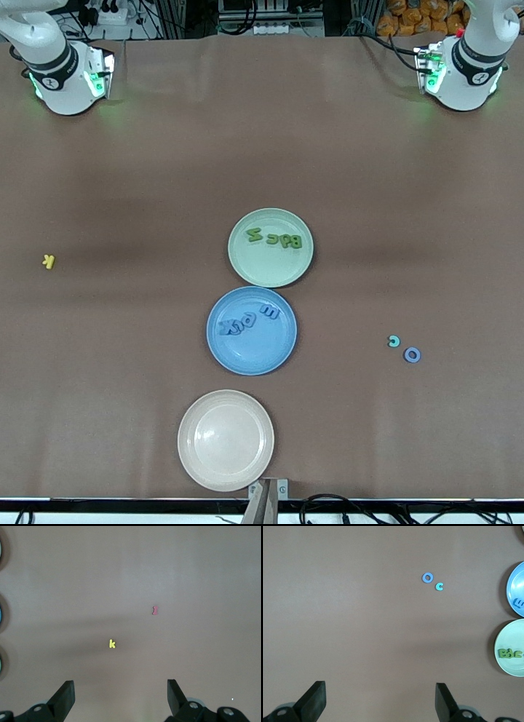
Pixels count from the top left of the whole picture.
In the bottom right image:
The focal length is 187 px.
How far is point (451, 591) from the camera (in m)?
0.622
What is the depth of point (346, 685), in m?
0.630
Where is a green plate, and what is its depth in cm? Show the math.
Position in the image: (521, 647)
Opposite edges: (519, 619), (519, 676)
Size in the image = 676 - 619 = 57 px
Actual size: about 19.9 cm
Depth = focal length * actual size / size in the image = 187 * 19.9 / 57 = 65.3 cm
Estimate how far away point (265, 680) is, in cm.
61.3
